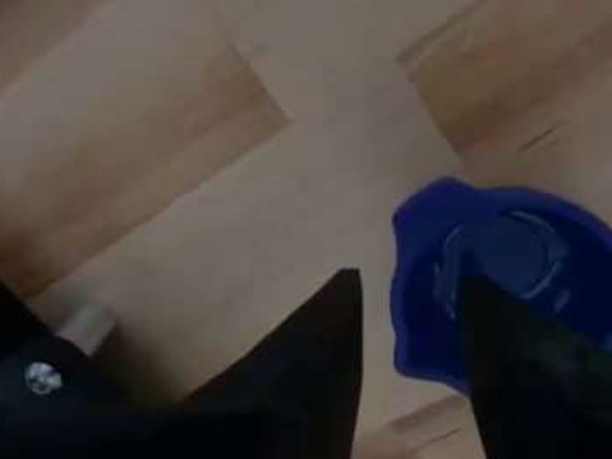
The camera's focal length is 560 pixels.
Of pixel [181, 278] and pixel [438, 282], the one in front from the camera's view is pixel [438, 282].
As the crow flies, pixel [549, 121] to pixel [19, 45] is 128 millimetres.
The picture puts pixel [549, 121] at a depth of 123 millimetres.
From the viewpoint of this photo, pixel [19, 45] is 140 millimetres away.
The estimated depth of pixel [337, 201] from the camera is 143 millimetres.
